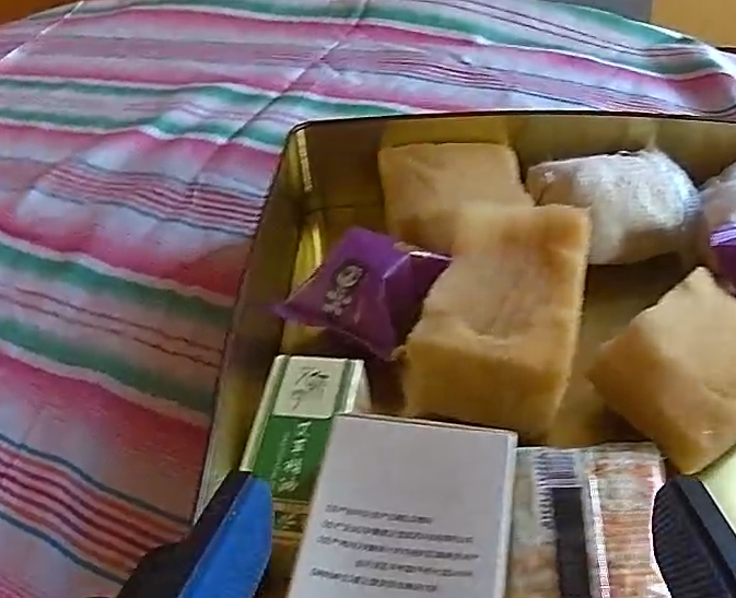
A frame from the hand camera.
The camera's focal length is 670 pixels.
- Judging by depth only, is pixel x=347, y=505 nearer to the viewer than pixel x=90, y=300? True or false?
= True.
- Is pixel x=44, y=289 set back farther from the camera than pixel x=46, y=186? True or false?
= False.
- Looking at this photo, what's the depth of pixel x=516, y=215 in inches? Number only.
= 9.8
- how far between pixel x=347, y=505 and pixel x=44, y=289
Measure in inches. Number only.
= 9.1
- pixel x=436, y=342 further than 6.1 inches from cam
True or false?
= True.
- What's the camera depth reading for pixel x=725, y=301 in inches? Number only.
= 9.2
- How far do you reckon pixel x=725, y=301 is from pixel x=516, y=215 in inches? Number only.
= 3.5
